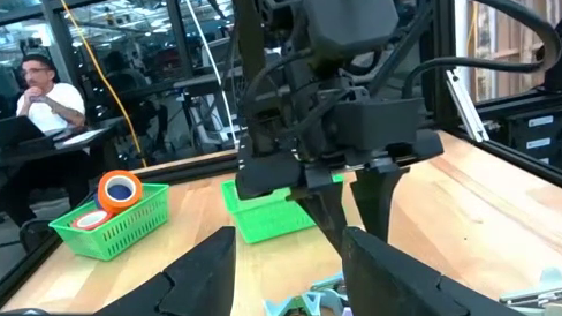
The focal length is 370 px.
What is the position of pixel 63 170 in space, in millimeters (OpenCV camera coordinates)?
(-1425, 78, 2334)

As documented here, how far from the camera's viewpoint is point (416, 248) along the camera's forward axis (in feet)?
1.379

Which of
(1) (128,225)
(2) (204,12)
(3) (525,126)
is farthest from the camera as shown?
(2) (204,12)

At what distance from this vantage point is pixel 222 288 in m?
0.082

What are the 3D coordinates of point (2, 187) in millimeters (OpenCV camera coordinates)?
(-1806, 188, 2265)

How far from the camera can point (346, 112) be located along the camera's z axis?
284 millimetres

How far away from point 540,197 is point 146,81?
298.1 cm

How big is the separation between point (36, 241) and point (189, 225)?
0.277m

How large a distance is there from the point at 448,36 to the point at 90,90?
2916mm

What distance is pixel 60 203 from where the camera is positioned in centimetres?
272.6

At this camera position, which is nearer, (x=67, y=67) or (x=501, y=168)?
(x=501, y=168)

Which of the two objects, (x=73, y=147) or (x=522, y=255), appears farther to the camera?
(x=73, y=147)

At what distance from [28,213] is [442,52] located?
8.981 ft

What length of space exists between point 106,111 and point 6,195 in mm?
964

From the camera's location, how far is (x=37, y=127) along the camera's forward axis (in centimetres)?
214.0

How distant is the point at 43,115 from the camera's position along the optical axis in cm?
220.1

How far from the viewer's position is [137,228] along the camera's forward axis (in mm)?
548

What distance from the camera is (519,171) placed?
0.557 meters

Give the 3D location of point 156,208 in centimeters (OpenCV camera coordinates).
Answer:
(-19.9, 8.0, 57.7)

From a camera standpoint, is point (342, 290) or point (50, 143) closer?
point (342, 290)

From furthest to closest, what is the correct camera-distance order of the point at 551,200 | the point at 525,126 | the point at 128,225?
the point at 525,126 > the point at 128,225 > the point at 551,200

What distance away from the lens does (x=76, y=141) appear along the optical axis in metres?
1.997

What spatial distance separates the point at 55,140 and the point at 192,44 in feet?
4.264
